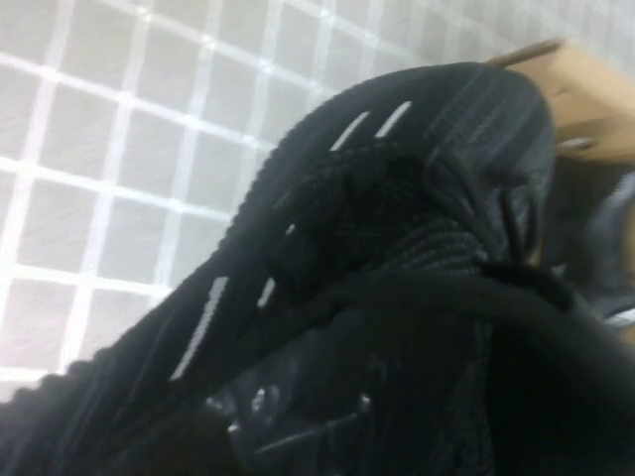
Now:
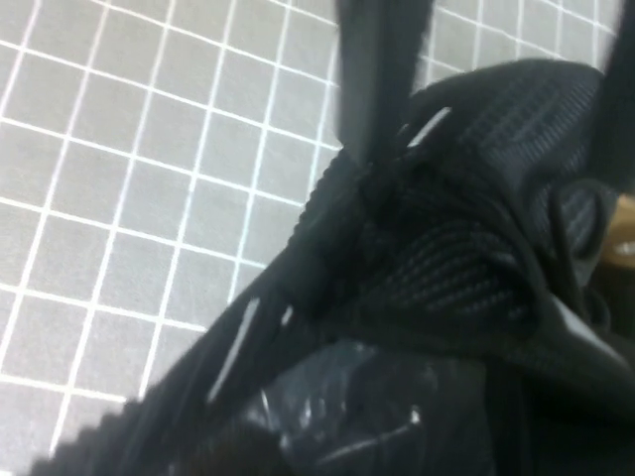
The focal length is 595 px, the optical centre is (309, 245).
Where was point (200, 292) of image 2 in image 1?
[214, 175]
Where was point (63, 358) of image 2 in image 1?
[81, 246]
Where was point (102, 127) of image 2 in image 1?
out of view
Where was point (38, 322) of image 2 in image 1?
[48, 206]
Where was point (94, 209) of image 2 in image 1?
[97, 76]
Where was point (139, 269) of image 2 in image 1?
[151, 148]
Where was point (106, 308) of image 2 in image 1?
[121, 192]
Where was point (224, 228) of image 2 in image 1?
[233, 106]
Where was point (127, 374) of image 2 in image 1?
[148, 262]
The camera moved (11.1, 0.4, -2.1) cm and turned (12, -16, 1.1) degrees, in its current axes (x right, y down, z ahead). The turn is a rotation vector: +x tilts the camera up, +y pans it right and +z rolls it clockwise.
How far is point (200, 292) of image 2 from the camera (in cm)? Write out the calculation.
Match in image 1: (214, 175)
Lens distortion: small
Corrected for the turn = (214, 175) rotated by (-12, 16, -1.1) degrees = (382, 301)
Parallax in x = 382 - 200 = 182 px
Pixels from centre = 382 - 309 = 73 px
Depth = (focal length * move right - pixels from centre * move ahead) / parallax = (595 * 11.1 - 73 * (-2.1)) / 182 = (6604.5 - (-153.3)) / 182 = 6757.8 / 182 = 37.1 cm
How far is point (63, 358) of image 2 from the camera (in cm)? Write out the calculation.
Match in image 1: (81, 246)
Lens distortion: small
Corrected for the turn = (81, 246) rotated by (-12, 16, -1.1) degrees = (256, 372)
Parallax in x = 256 - 63 = 193 px
Pixels from centre = 256 - 309 = -53 px
Depth = (focal length * move right - pixels from centre * move ahead) / parallax = (595 * 11.1 - (-53) * (-2.1)) / 193 = (6604.5 - 111.3) / 193 = 6493.2 / 193 = 33.6 cm
